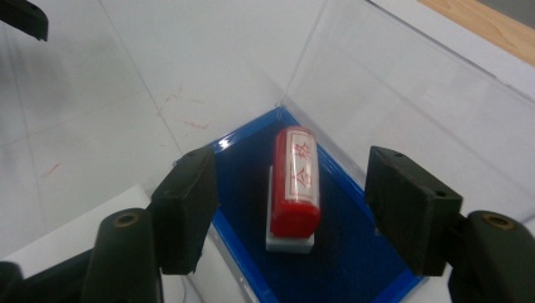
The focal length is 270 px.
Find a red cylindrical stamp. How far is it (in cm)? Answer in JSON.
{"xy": [295, 174], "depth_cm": 11.5}
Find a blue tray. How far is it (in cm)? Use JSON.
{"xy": [353, 270], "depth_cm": 13.6}
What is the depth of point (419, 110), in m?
0.211
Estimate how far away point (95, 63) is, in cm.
24.4
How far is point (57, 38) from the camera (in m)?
0.263
